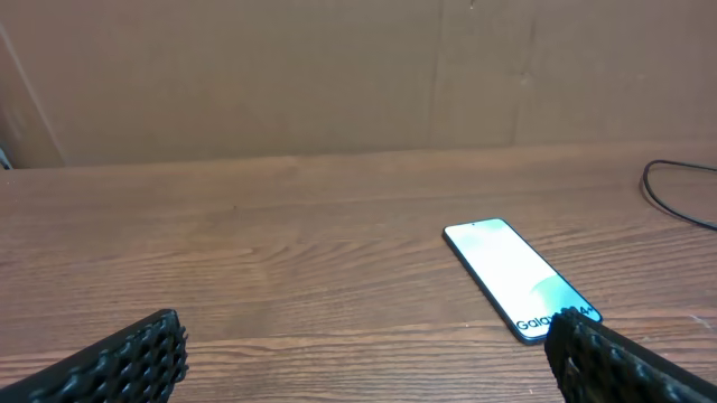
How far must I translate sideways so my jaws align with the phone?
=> About 5.9 inches right.
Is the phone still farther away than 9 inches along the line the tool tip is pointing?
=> No.
